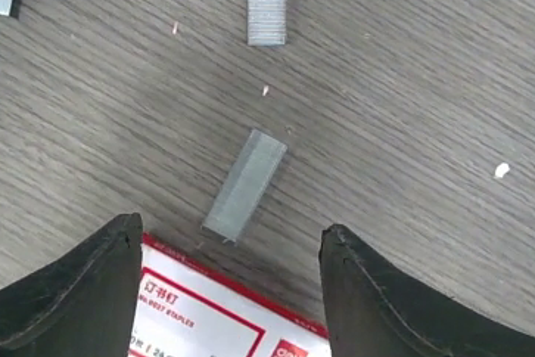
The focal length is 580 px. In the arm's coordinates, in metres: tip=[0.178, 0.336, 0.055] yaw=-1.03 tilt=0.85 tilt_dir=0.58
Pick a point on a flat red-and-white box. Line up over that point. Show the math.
Flat red-and-white box: at (223, 329)
Spot straight below the gripper: (235, 218)
Offset right in the picture: about -0.003 m
Offset up in the picture: about -0.033 m
Picture right, in the arm's axes = (cos(yaw), sin(yaw)) = (cos(-1.03), sin(-1.03)) = (0.515, -0.857)
Picture up, in the arm's axes = (-sin(yaw), cos(yaw)) = (0.857, 0.515)
Move = offset right * picture right + offset up * picture up = -0.003 * (0.515, -0.857) + (-0.033) * (0.857, 0.515) = (-0.030, -0.014) m
Target = tip + move = (0.178, 0.336) + (-0.030, -0.014) = (0.148, 0.322) m
Distance to move = sqrt((-0.030)^2 + (-0.014)^2) = 0.033 m
Lined up before moving (within 0.02 m)? 0.033 >= 0.02, so no
